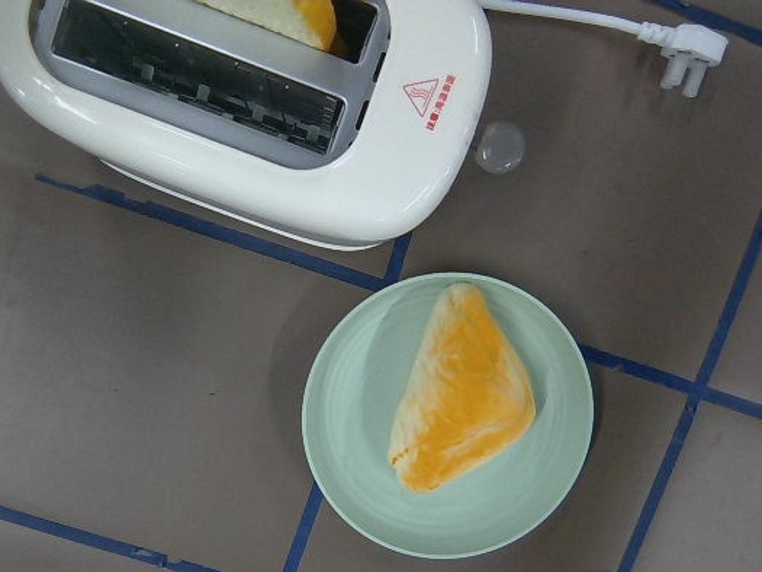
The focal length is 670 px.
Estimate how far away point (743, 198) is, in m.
0.463
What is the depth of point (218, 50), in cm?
30.1
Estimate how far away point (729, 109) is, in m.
0.455
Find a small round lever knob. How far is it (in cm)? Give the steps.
Position in the image: (501, 145)
Opposite edges: (476, 148), (524, 148)
Size in pixels = 524 - 476 = 48 px
Real size ≈ 2.3 cm
Distance = focal length × real size / size in pixels = 670 × 2.3 / 48 = 32.1 cm
